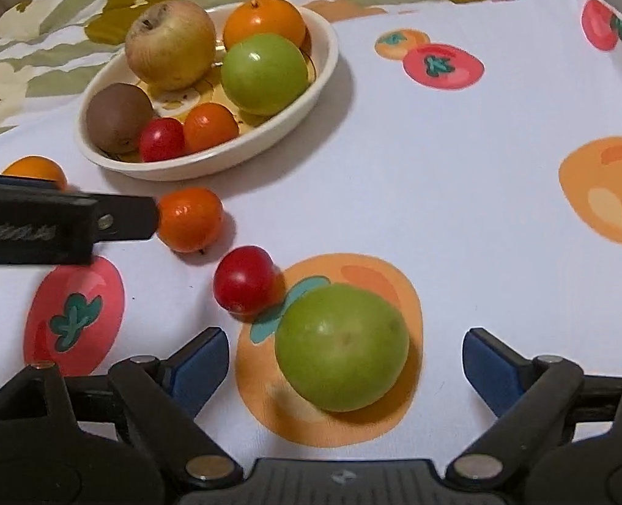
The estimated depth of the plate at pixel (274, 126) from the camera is 24.8 centimeters.
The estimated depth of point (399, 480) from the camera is 5.6 centimeters.
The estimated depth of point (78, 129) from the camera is 28.2 centimeters.
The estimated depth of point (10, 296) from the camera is 25.8 centimeters.
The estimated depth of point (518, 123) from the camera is 26.7 centimeters.
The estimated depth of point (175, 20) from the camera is 28.7 centimeters.
